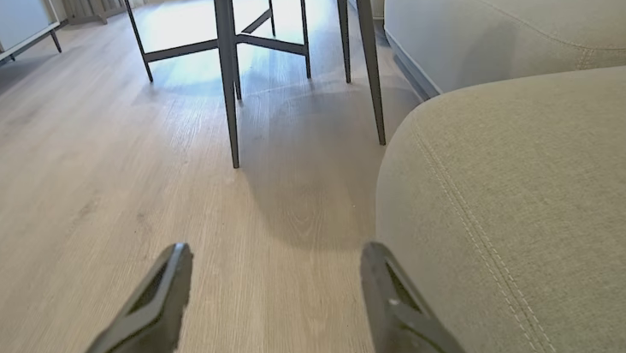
Assess if pixel (22, 266) is at a larger distance from the camera than pixel (476, 209).
A. No
B. Yes
B
how much deeper in the frame is pixel (380, 146) than pixel (548, 177)
A. 80.7 inches
B. 49.4 inches
C. 30.2 inches
C
what depth is pixel (66, 64) at
A. 87.3 inches
B. 176.5 inches
C. 357.0 inches
D. 43.2 inches
A
Check if pixel (529, 149) is closer to camera than pixel (382, 194).
A. No
B. Yes
B
distance pixel (529, 149) and pixel (22, 266)
A. 19.4 inches
B. 38.5 inches
C. 76.3 inches
D. 151.1 inches
B
How far is pixel (476, 209) away from pixel (382, 194)?
A. 7.9 inches
B. 4.9 inches
A
